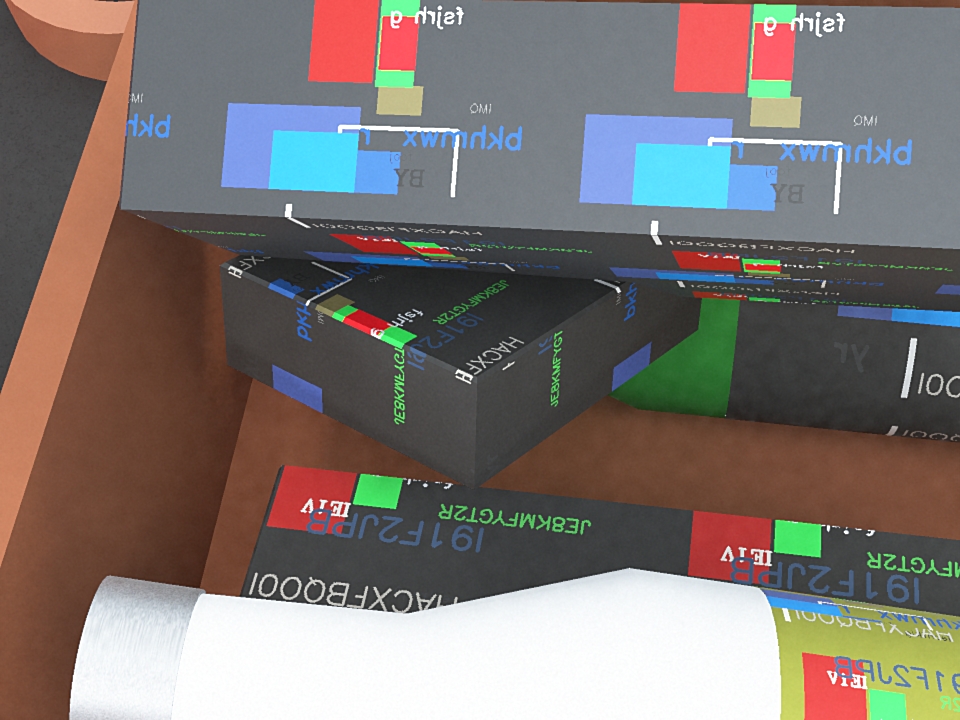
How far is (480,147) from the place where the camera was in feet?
0.83

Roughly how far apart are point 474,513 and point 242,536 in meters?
0.09

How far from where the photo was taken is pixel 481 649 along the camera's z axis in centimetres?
25.1

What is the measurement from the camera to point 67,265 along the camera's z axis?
0.31 metres

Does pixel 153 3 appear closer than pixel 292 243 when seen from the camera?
Yes

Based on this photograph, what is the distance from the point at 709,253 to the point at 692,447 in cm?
15.0

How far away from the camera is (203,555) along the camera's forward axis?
15.68 inches

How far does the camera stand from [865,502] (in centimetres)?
39.5

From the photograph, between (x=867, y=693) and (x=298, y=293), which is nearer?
(x=867, y=693)

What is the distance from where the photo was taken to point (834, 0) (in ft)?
1.20

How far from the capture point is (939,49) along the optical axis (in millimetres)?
239

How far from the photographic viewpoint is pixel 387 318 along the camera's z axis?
0.30 m

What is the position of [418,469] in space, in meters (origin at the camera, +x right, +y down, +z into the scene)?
(-0.017, 0.030, 0.410)

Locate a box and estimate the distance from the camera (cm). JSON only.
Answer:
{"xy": [444, 350], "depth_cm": 29.1}

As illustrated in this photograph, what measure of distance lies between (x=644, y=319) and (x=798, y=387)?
0.197 feet

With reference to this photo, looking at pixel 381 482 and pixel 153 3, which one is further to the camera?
pixel 381 482

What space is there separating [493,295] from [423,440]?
35 millimetres

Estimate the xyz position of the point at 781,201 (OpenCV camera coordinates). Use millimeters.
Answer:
(49, -26, 242)
